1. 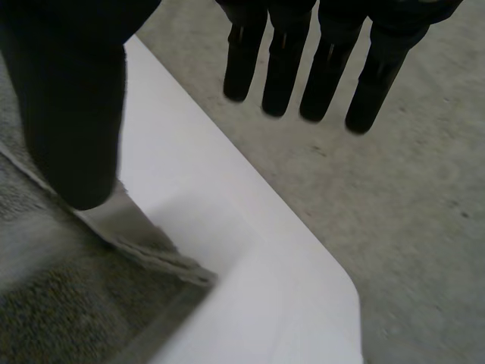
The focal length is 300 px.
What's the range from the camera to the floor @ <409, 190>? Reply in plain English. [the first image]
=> Around 48.4 centimeters.
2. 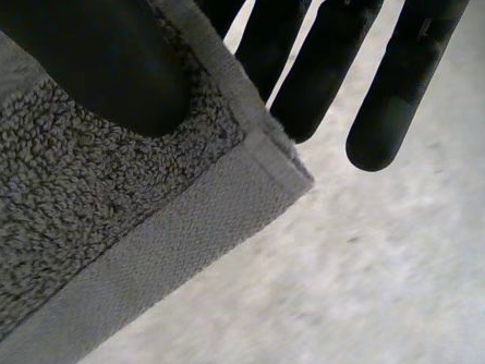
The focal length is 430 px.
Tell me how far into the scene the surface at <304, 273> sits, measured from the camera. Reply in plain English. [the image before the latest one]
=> That's 43.2 centimeters.
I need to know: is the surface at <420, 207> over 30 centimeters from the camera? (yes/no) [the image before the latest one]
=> yes
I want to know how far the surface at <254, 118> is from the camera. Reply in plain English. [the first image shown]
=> It's roughly 54.8 centimeters from the lens.
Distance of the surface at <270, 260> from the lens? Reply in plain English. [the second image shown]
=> Looks like 56.6 centimeters.
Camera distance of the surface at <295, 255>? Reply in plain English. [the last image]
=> Its depth is about 58.5 centimeters.
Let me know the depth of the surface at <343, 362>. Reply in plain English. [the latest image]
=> Its depth is about 58.1 centimeters.
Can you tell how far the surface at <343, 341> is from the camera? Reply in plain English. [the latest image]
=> It's roughly 58.9 centimeters from the lens.
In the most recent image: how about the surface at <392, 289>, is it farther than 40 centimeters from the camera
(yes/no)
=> yes
